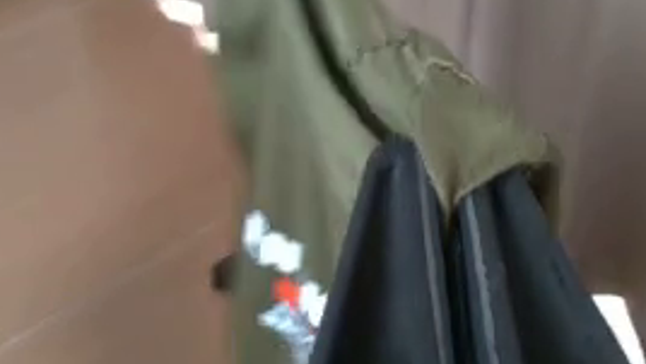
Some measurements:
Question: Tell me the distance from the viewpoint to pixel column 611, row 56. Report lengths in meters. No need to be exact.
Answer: 0.92 meters

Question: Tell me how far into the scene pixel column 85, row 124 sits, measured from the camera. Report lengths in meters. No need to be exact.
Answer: 1.61 meters

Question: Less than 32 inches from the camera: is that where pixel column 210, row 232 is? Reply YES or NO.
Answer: NO

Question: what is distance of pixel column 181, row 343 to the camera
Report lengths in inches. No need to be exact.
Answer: 47 inches

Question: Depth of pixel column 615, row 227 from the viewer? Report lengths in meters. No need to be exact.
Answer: 1.10 meters

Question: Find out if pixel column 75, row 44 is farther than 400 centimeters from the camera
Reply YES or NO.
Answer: NO

